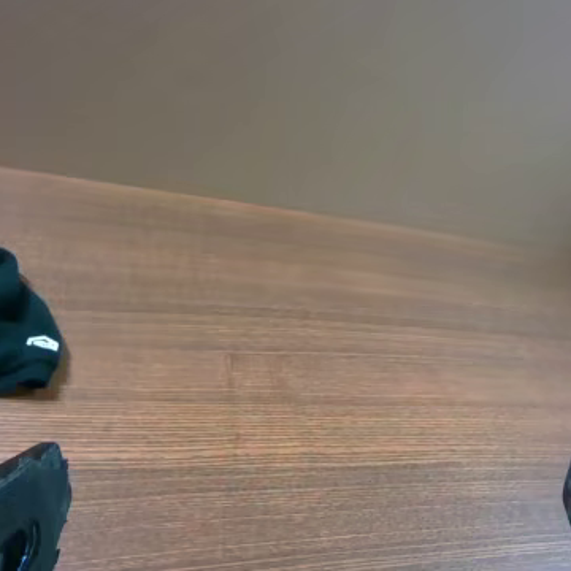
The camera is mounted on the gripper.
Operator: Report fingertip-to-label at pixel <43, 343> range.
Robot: My estimate: 10.8 in.
